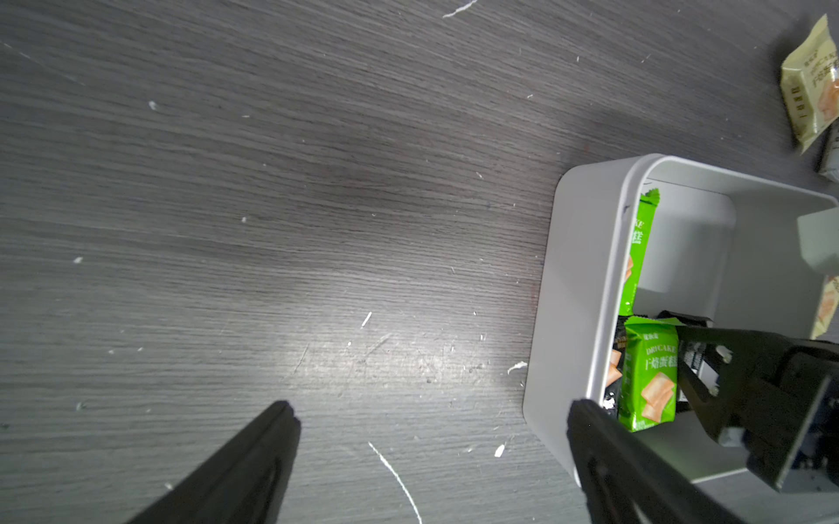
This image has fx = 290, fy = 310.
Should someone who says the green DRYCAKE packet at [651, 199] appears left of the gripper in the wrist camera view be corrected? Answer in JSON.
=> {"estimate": "yes"}
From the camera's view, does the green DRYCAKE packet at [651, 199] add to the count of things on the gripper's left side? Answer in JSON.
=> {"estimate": "no"}
